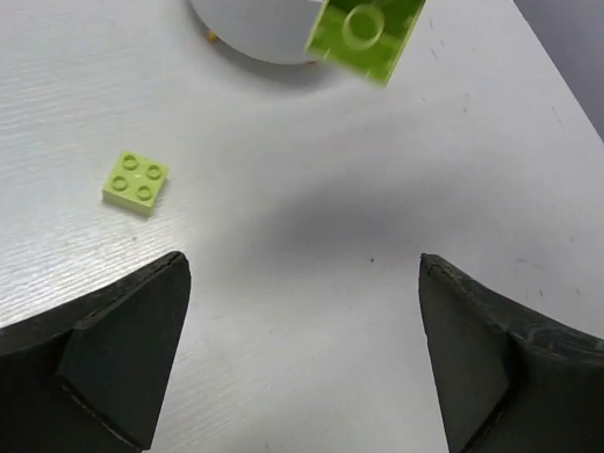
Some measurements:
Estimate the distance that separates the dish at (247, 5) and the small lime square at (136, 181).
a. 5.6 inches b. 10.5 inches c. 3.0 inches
a.
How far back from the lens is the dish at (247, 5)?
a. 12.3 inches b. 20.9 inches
a.
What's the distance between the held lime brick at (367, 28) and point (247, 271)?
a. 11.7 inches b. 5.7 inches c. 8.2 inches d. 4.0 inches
c.
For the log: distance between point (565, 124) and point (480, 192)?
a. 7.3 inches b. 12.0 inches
a.
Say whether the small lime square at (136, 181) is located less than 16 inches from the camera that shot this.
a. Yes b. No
a.
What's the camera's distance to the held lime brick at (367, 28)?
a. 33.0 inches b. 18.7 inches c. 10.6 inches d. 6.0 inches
d.
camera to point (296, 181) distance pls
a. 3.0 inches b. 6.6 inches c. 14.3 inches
c.
